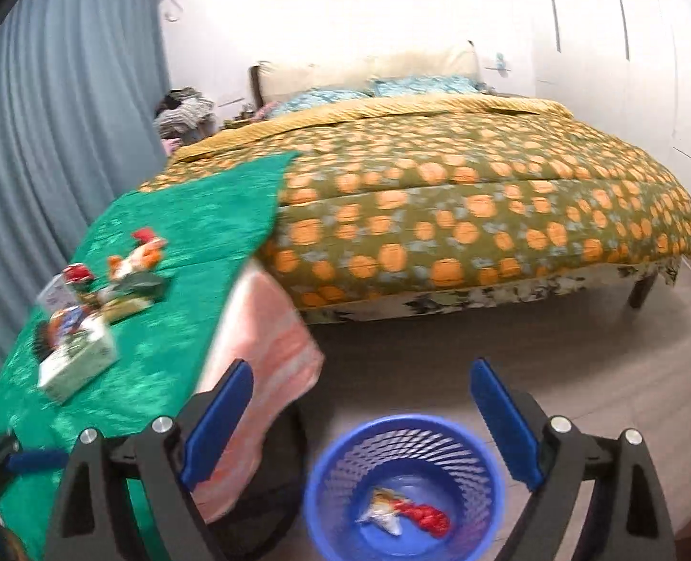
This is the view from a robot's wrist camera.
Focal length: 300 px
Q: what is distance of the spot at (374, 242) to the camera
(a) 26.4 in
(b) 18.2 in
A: b
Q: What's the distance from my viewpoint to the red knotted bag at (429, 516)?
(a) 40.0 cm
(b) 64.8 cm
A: a
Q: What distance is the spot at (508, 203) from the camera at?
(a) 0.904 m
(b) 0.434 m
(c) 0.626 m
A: b
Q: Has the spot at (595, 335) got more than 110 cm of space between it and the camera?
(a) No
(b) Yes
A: a
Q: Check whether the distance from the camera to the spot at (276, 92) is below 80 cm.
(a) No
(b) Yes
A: a
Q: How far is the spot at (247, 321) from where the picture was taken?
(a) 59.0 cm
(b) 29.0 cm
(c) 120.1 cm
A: b
